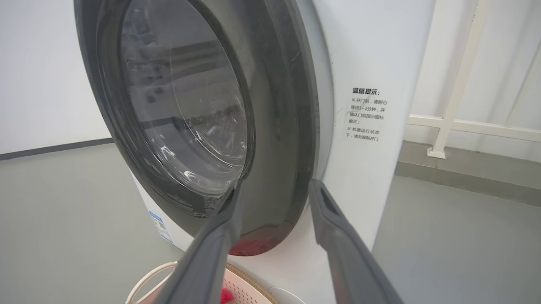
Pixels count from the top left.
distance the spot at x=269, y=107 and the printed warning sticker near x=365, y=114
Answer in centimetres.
8.3 cm

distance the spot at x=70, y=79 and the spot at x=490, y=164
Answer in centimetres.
205.7 cm

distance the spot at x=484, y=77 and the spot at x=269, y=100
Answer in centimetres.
96.3 cm

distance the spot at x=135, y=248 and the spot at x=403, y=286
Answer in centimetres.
74.6 cm

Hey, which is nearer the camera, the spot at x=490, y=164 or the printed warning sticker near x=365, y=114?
The printed warning sticker near x=365, y=114

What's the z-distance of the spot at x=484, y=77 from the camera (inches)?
27.7 in

